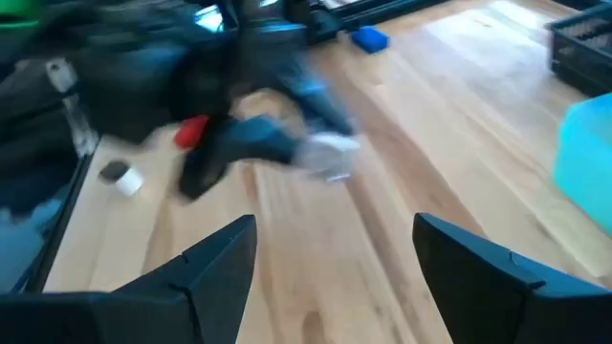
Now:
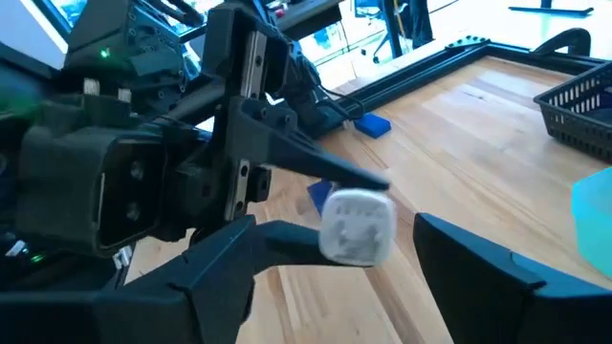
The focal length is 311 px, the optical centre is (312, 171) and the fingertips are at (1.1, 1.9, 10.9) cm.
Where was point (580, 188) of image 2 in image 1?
[576, 113]
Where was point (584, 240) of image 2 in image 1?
[563, 165]
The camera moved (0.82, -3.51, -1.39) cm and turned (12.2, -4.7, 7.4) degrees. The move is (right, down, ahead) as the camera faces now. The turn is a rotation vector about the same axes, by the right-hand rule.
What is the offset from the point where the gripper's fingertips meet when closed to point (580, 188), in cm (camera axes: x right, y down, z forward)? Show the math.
Match in image 1: (576, 113)
Lens distortion: small
With the camera's turn undone = (576, 113) rotated by (-12.2, 4.7, -7.4) degrees = (608, 141)
Parallax in y = 141 - 188 = -47 px
Pixels from centre = 141 - 171 = -30 px
Depth = (focal length * move down - pixels from centre * move ahead) / parallax = (311 * (-3.51) - (-30) * (-1.39)) / (-47) = (-1091.61 - 41.7) / (-47) = -1133.31 / (-47) = 24.1 cm
Right of the camera ~ 21.1 cm
Down from the camera ~ 1.3 cm
Offset = (right, down, depth) - fingertips = (21.1, 1.3, 24.1) - (1.1, 1.9, 10.9) = (20.0, -0.6, 13.2) cm
If I closed now, would that point be between the fingertips? no
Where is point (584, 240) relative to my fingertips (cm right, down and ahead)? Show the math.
Match in image 1: (563, 165)
Lens distortion: small
With the camera's turn undone = (563, 165) rotated by (-12.2, 4.7, -7.4) degrees = (612, 197)
Parallax in y = 197 - 240 = -43 px
Pixels from centre = 197 - 171 = 26 px
Depth = (focal length * move down - pixels from centre * move ahead) / parallax = (311 * (-3.51) - 26 * (-1.39)) / (-43) = (-1091.61 - (-36.14)) / (-43) = -1055.47 / (-43) = 24.5 cm
Right of the camera ~ 21.8 cm
Down from the camera ~ 5.5 cm
Offset = (right, down, depth) - fingertips = (21.8, 5.5, 24.5) - (1.1, 1.9, 10.9) = (20.7, 3.6, 13.6) cm
If I closed now, would that point be between the fingertips? no
